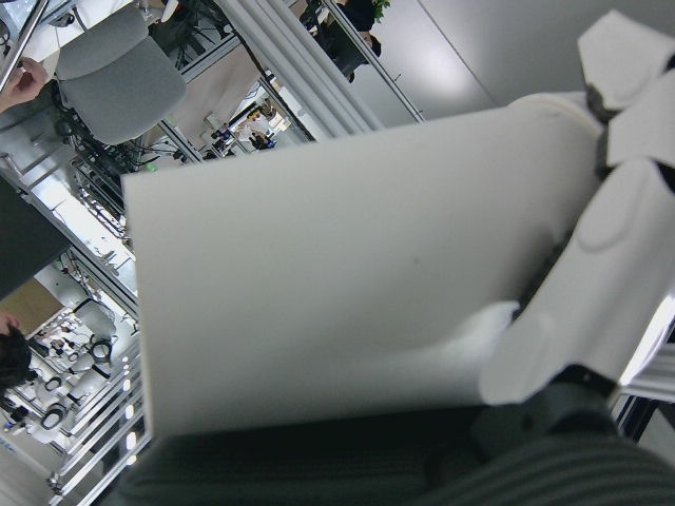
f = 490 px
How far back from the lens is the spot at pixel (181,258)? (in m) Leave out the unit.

0.097

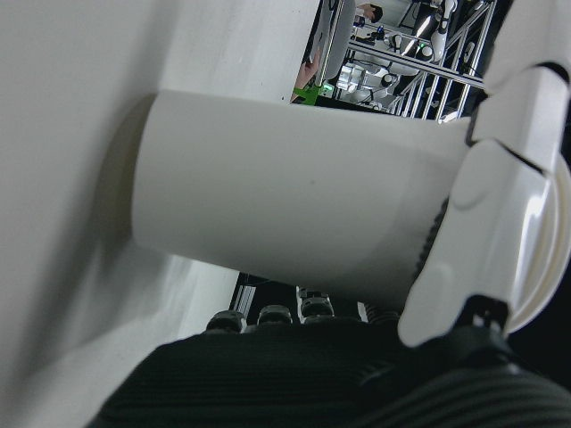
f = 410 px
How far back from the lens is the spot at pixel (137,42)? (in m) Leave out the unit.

0.120

